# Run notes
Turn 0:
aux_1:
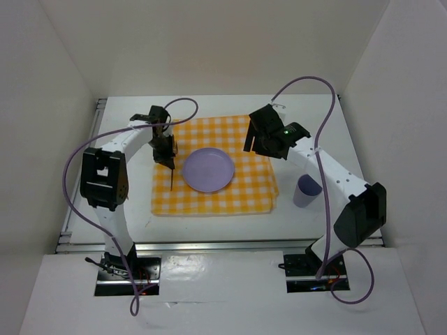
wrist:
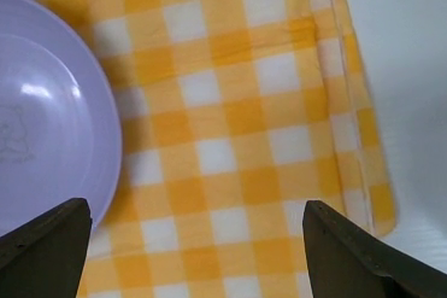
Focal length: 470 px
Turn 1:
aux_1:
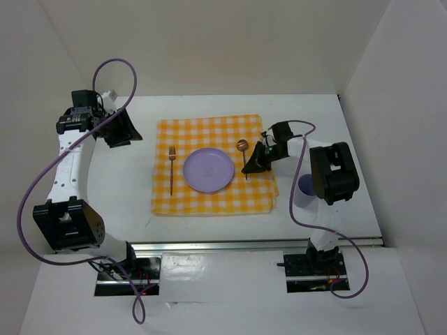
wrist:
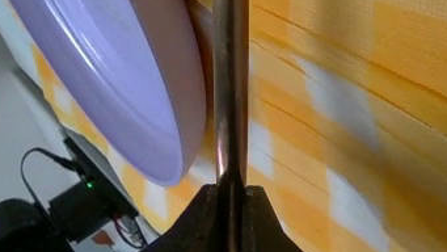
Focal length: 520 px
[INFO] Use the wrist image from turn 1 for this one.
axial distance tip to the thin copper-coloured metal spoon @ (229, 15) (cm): 0.6
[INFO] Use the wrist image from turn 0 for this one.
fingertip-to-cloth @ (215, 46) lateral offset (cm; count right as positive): 0.6
